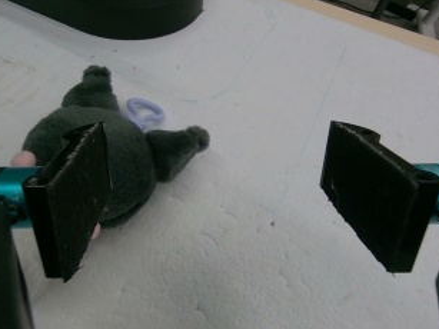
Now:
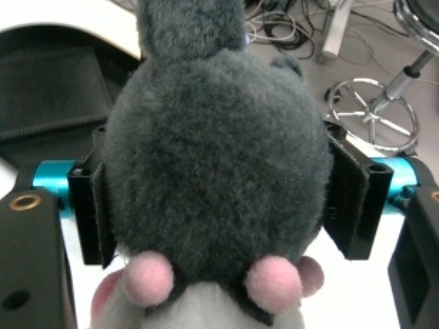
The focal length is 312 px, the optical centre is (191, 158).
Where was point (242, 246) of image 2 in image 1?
out of view
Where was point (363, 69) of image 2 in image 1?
hidden
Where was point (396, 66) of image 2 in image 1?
hidden
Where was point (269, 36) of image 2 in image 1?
hidden
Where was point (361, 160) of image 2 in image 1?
on the gripper
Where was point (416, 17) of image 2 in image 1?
out of view
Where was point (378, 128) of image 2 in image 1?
hidden
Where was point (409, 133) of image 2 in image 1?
hidden
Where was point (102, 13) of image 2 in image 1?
out of view
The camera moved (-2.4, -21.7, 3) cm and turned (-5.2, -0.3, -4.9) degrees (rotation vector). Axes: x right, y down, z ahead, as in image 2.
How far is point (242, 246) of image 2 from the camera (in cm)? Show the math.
Same point in image 1: out of view, so can't triangulate
Depth by eye ≈ 6.8 cm
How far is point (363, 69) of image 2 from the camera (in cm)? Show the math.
Same point in image 1: hidden, so can't triangulate
Depth by eye ≈ 139.3 cm
